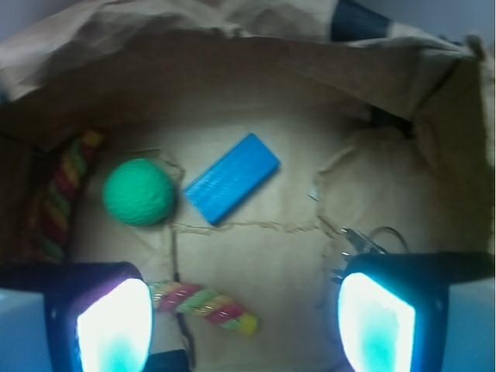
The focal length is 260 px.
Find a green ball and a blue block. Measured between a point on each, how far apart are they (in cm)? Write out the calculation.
Green ball: pixel (139, 191), depth ≈ 14.3 cm
Blue block: pixel (231, 178), depth ≈ 16.9 cm
Difference in the image plane ≈ 5.2 cm
Depth difference = 16.9 - 14.3 = 2.6 cm
Straight-line distance = √(difference in the image plane² + depth difference²) = √(5.2² + 2.6²) = 5.8 cm
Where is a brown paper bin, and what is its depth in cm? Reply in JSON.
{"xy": [232, 54], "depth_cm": 13.9}
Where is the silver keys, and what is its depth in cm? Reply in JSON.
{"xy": [364, 242], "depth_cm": 17.4}
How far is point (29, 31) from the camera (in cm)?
8.8
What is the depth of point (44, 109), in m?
0.134
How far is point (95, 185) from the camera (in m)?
0.181
